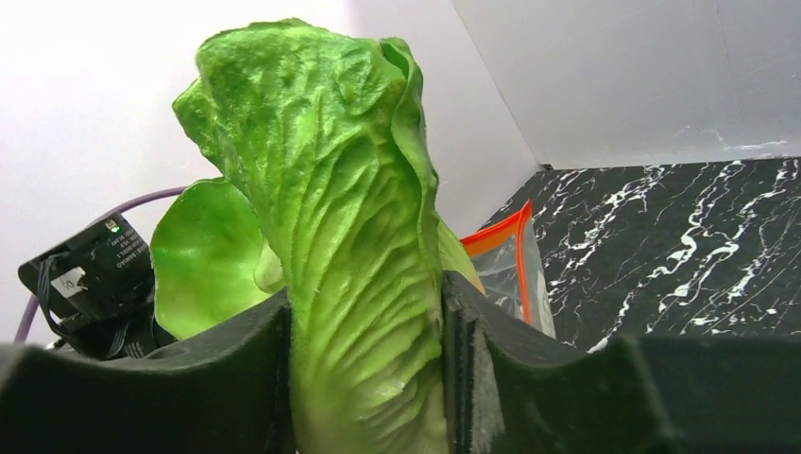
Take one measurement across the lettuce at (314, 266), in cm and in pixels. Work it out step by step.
True span ≈ 9.8 cm
Endpoints: (291, 417), (350, 37)
Apparent span = sqrt((350 - 291)^2 + (417 - 37)^2) = 385 px
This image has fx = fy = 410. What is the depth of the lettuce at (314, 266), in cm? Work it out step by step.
Depth = focal length * true span / apparent span = 410 * 9.8 / 385 = 10.4 cm
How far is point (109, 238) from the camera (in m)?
0.25
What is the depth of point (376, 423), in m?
0.10
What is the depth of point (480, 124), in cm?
85.7
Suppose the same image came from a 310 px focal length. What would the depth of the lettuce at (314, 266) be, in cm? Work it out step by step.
Depth = focal length * true span / apparent span = 310 * 9.8 / 385 = 7.9 cm
